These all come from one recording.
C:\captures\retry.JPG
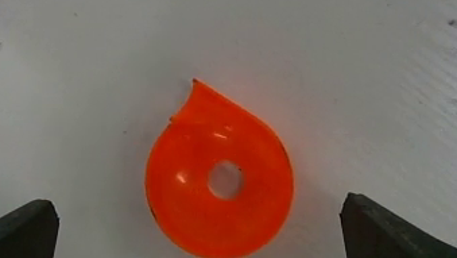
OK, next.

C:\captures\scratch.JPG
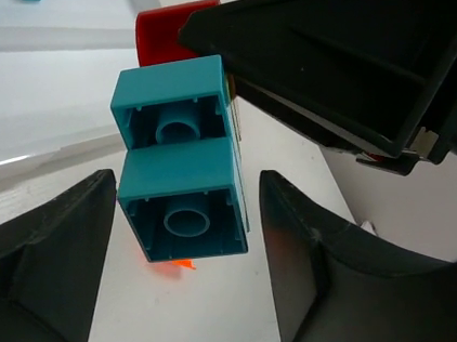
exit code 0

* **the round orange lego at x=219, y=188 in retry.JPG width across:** 47 millimetres
